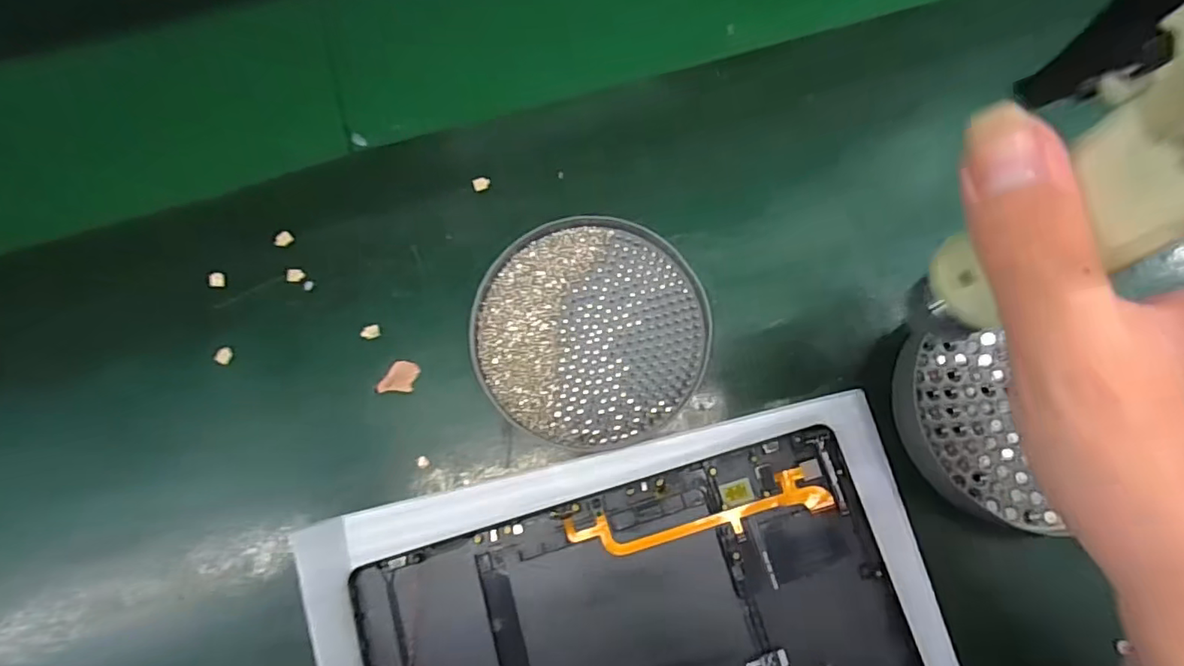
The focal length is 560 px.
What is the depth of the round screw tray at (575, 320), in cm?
28.1
